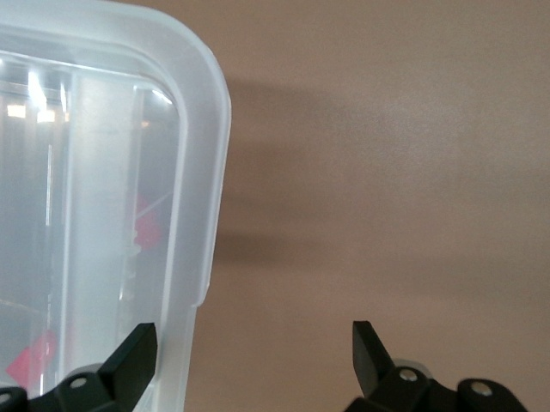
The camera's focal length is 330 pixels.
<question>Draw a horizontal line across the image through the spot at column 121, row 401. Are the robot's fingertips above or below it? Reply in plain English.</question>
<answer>In the image, the robot's fingertips are above the spot at column 121, row 401.</answer>
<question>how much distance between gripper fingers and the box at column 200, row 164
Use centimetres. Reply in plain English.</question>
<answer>8.4 cm in a straight line.</answer>
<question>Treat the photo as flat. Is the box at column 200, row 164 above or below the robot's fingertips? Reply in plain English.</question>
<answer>The box at column 200, row 164 appears above the robot's fingertips in the photo.</answer>
